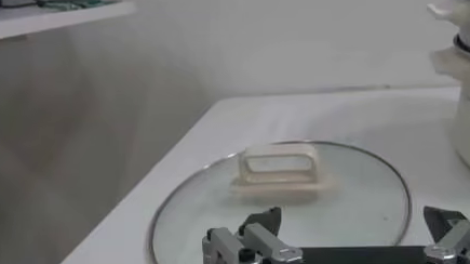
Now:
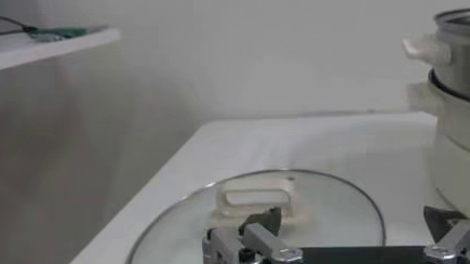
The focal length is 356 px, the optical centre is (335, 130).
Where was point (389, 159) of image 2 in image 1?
[409, 131]
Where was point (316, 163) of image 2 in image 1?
[334, 136]
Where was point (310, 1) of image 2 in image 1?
out of view
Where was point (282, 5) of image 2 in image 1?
out of view
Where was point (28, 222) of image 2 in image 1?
[48, 200]
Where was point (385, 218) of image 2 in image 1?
[409, 187]
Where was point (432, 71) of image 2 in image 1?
[458, 37]
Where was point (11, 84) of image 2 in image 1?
[27, 62]
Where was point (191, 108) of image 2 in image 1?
[206, 85]
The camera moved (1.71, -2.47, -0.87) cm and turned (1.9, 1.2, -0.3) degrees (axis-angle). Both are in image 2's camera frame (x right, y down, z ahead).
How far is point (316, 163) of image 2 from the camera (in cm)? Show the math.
In image 1: (334, 136)
Lens distortion: small
With the camera's turn undone = (334, 136) rotated by (-1.9, -1.2, 0.3) degrees = (326, 148)
Parallax in y = 148 - 163 = -15 px
Pixels from centre = 148 - 130 = 18 px
Depth = (focal length * move down - pixels from centre * move ahead) / parallax = (356 * (-2.47) - 18 * (-0.87)) / (-15) = (-879.32 - (-15.66)) / (-15) = -863.66 / (-15) = 57.6 cm
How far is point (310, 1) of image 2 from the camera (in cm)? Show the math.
In image 1: out of view, so can't triangulate
Depth ~ 66.8 cm
